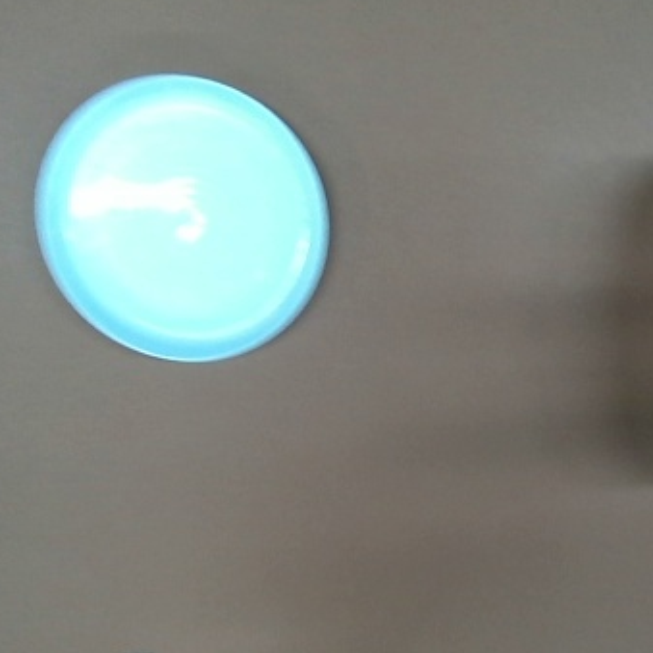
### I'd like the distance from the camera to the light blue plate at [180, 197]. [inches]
Close to 19.9 in.

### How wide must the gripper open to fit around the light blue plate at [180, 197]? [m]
Approximately 0.190 m.

